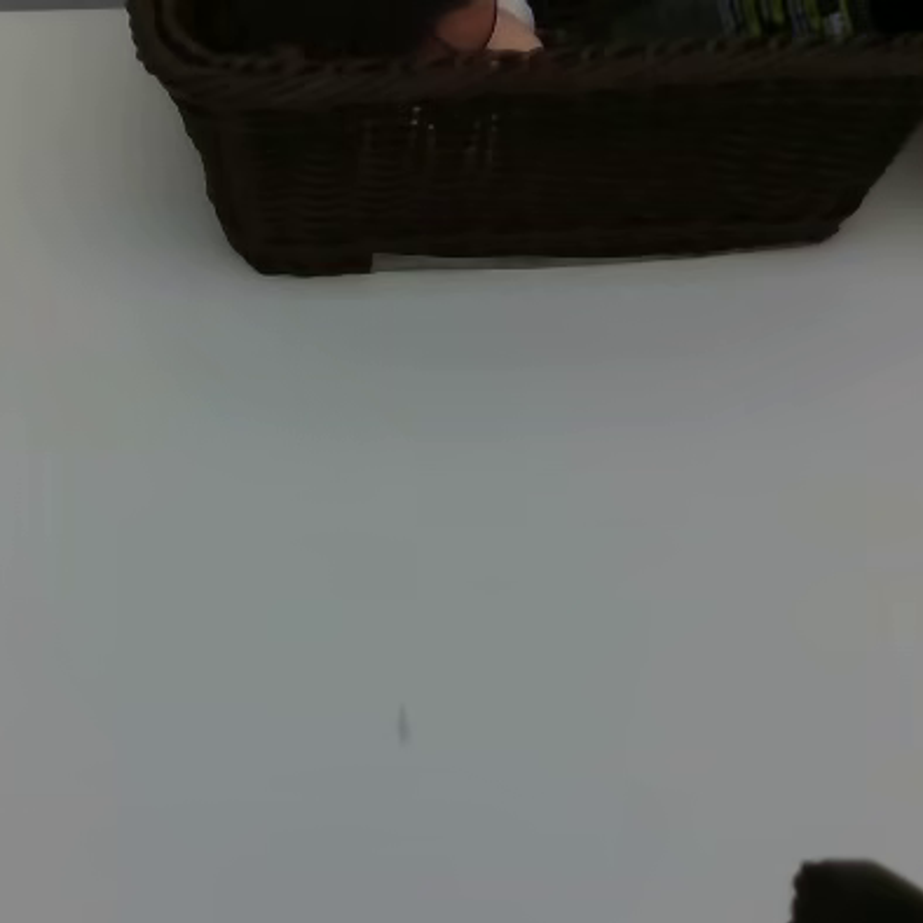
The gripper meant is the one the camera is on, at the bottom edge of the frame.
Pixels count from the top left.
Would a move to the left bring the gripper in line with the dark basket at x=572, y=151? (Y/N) N
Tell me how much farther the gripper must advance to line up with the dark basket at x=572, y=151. 14.7 in
